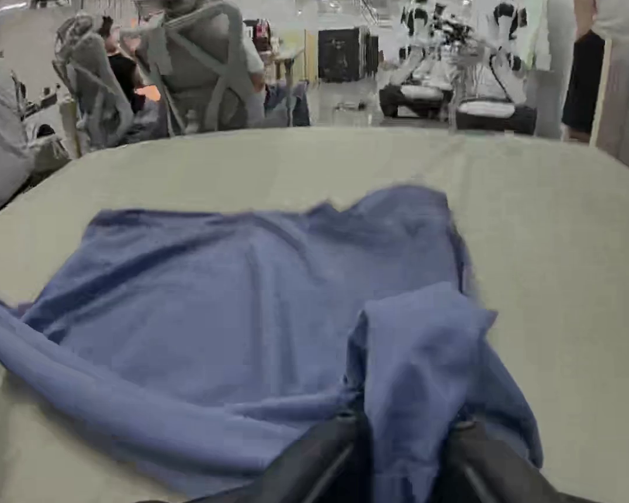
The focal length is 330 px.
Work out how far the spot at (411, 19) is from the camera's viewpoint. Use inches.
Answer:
109.0 inches
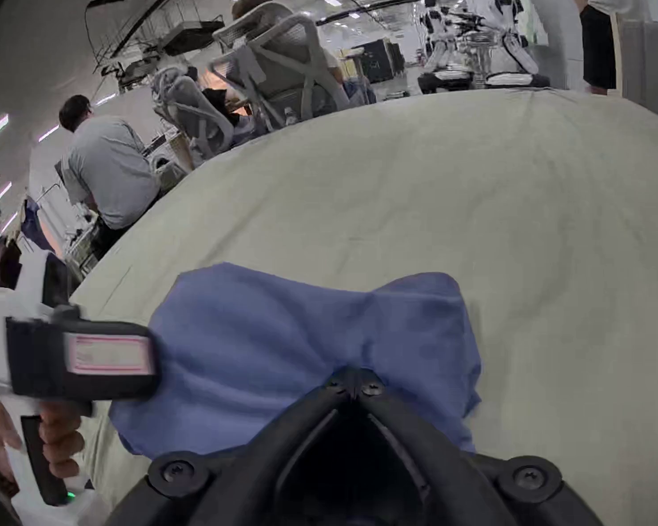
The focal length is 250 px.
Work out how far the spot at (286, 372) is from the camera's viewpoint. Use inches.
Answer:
5.6 inches
